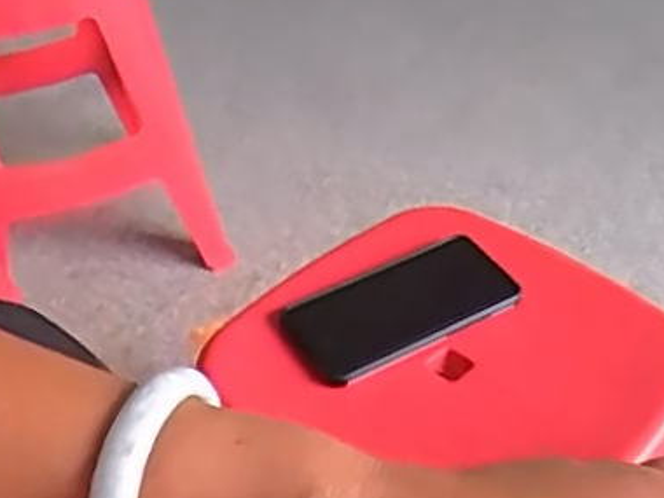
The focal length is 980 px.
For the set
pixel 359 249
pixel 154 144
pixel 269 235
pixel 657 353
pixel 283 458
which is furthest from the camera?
pixel 269 235

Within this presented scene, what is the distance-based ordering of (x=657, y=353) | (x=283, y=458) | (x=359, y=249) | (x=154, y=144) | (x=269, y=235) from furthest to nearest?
1. (x=269, y=235)
2. (x=154, y=144)
3. (x=359, y=249)
4. (x=657, y=353)
5. (x=283, y=458)

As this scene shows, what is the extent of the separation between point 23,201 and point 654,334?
3.117ft

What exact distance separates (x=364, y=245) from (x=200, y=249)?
76.9 cm

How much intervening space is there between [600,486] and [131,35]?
3.664 feet

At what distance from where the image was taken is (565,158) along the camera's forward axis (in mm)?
1669

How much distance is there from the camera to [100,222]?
1.551 metres

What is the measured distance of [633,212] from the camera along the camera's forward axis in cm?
157.0

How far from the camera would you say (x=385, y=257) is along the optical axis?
0.720 meters

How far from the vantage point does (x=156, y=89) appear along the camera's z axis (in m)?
1.320

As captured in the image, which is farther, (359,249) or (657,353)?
(359,249)

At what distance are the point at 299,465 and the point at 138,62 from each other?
1.088 meters

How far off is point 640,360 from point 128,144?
863 mm

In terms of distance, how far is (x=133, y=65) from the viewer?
1286mm

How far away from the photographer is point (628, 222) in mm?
1559

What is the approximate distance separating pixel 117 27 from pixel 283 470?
108.2cm

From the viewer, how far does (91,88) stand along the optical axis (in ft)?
5.760

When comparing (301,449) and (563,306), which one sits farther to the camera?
(563,306)

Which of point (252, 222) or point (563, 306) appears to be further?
point (252, 222)

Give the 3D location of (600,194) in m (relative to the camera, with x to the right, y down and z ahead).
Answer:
(0.440, -0.089, 1.593)

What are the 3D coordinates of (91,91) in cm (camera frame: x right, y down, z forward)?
(-41.5, -27.1, 176.2)

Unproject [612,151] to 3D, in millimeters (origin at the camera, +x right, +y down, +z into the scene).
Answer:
(480, -168, 1666)

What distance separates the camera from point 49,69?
1561 mm
